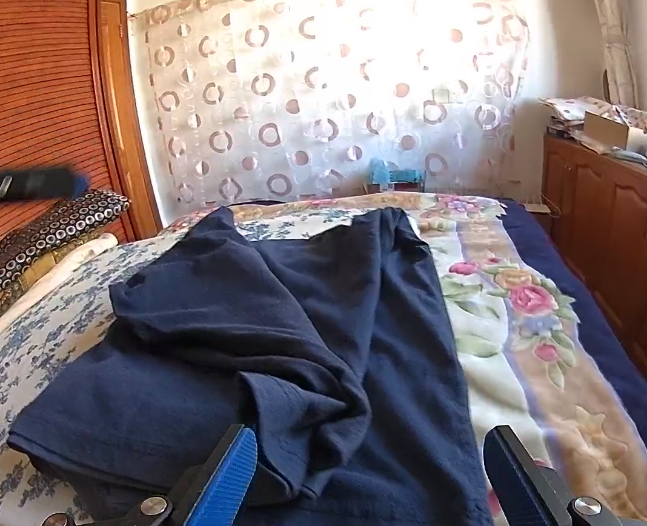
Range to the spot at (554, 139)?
1.68 m.
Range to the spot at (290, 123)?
2.11 m.
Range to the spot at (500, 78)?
1.74 m.
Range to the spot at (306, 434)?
0.16 m.
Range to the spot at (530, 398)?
0.48 m.
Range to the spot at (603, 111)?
1.34 m.
